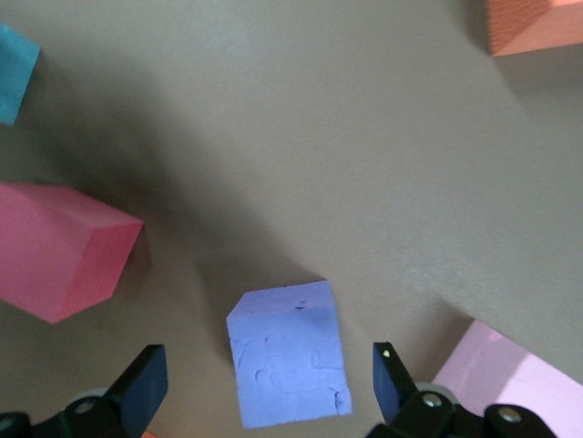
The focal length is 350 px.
[request] To withdraw sideways from the red block at [523, 25], should the gripper move to the left or to the right?
[reply] Left
[request] The red block at [523, 25] is where the light blue block at [284, 333] has to end up. Which way does it move, left or right?
[reply] Right
[request] Vertical direction only, in the image: which way is the red block at [523, 25] from the light blue block at [284, 333], up or down?
[reply] Up
[request] In the camera view, which way is the red block at [523, 25] from the pink block at [66, 242]: left or right?
[reply] Right
[request] With this view, which vertical direction should the gripper go to avoid bumping into the pink block at [66, 242]?
[reply] Down
[request] Say the robot moves its gripper 50 mm forward in the direction it's pointing. Would the fingertips end up short of where they'd be level with the light blue block at [284, 333]? Yes or no?
[reply] No
